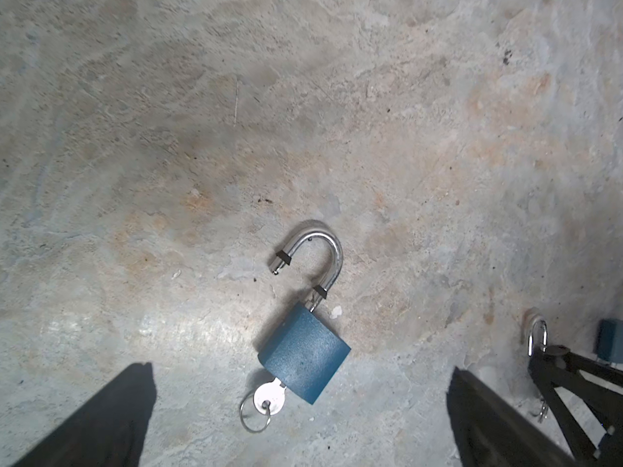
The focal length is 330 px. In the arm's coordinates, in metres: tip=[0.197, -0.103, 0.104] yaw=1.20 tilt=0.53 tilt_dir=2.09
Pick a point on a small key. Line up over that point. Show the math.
Small key: at (270, 394)
Going straight down, the gripper lands at: (235, 273)
Offset right in the picture ≈ 0.018 m
Offset up in the picture ≈ -0.067 m
Picture right, in the arm's axes = (cos(yaw), sin(yaw)) = (cos(1.20), sin(1.20)) = (0.362, 0.932)
Picture up, in the arm's axes = (-sin(yaw), cos(yaw)) = (-0.932, 0.362)
Move = offset right * picture right + offset up * picture up = 0.018 * (0.362, 0.932) + (-0.067) * (-0.932, 0.362) = (0.069, -0.007) m
Target = tip + move = (0.197, -0.103) + (0.069, -0.007) = (0.266, -0.110) m
Length of the move = sqrt(0.069^2 + (-0.007)^2) = 0.069 m
Lined up to begin with (within 0.02 m)? 0.069 >= 0.02, so no
